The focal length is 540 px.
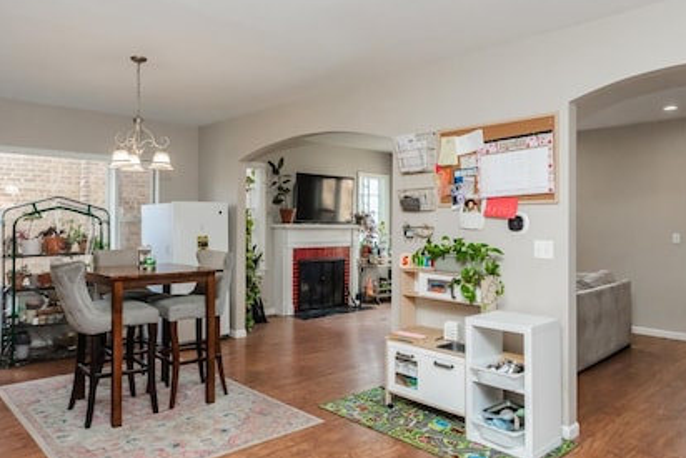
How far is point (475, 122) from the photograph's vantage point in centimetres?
385

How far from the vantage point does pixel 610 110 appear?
19.6 feet

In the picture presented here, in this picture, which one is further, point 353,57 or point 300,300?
point 300,300

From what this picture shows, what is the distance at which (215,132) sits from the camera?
251 inches

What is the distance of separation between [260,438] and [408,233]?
1857mm

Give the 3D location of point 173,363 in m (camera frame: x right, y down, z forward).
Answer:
(-1.19, 0.94, 3.68)

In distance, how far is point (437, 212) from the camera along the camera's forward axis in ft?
13.4

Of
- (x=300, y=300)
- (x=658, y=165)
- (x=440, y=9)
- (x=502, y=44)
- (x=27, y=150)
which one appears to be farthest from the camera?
(x=300, y=300)

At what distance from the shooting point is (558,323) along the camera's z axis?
3438 mm

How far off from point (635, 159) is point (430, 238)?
4.06 meters

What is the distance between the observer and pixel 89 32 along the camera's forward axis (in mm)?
3281

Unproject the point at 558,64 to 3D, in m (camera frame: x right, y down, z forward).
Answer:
(1.34, -1.04, 3.49)

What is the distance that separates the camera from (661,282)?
662 centimetres

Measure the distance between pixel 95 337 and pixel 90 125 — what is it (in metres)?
3.08

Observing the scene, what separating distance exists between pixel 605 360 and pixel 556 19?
3.49 m

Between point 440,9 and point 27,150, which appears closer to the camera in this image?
point 440,9

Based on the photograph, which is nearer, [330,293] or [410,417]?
[410,417]

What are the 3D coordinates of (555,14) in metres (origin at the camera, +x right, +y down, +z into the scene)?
(1.23, -1.26, 3.24)

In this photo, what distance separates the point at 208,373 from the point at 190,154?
3.52 meters

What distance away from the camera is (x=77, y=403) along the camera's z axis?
3.72 metres

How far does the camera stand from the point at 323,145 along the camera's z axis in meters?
8.33

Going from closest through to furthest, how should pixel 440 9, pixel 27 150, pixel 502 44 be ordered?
pixel 440 9
pixel 502 44
pixel 27 150

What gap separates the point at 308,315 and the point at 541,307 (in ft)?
14.6
